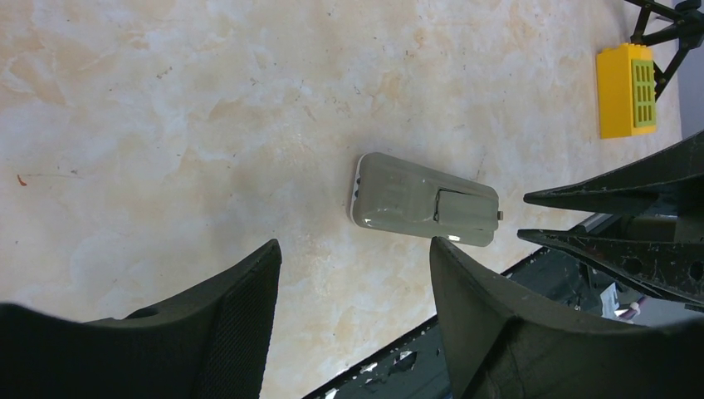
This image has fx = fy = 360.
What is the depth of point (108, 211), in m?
0.166
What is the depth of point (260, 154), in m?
0.204
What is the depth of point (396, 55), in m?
0.254
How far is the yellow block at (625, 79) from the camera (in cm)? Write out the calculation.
Physical span ≈ 9.9 cm
Edge pixels: (624, 44), (627, 135)
Span in pixels = √((627 − 624)² + (135 − 44)²) = 91 px
Distance from the camera = focal length × physical span / span in pixels = 360 × 9.9 / 91 = 39.2 cm
